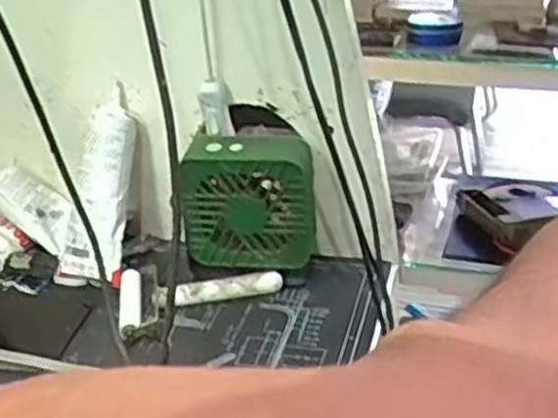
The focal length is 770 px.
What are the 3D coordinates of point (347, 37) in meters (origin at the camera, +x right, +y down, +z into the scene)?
(0.047, -0.118, 0.533)

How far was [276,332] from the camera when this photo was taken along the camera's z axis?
0.55 m

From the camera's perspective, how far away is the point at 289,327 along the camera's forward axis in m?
0.56

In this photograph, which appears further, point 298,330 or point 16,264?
point 16,264

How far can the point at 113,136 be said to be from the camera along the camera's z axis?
0.60m

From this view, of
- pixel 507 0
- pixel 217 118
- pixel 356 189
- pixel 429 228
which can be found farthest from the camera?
pixel 429 228

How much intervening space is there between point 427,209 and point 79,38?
64.5 centimetres

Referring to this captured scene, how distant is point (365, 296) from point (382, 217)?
0.09 metres

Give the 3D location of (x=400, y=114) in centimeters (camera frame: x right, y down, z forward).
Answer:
(29.2, -22.7, 185.7)

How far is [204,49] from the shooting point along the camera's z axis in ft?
1.83

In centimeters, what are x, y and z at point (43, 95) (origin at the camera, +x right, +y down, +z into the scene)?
(-19.3, -9.3, 64.3)

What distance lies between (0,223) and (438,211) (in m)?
0.65

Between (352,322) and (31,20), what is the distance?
13.38 inches

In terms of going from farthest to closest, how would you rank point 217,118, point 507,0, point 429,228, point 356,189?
point 429,228, point 507,0, point 217,118, point 356,189

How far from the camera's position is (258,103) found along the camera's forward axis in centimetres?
59.1

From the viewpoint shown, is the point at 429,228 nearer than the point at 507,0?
No

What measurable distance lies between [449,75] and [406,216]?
12.57 inches

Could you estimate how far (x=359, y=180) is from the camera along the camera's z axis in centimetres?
52.4

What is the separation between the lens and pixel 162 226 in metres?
0.67

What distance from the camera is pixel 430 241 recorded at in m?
1.17

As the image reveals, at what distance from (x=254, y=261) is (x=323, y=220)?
6.5cm

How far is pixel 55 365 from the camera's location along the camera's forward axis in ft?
1.79

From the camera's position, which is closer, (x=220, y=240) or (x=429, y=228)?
(x=220, y=240)
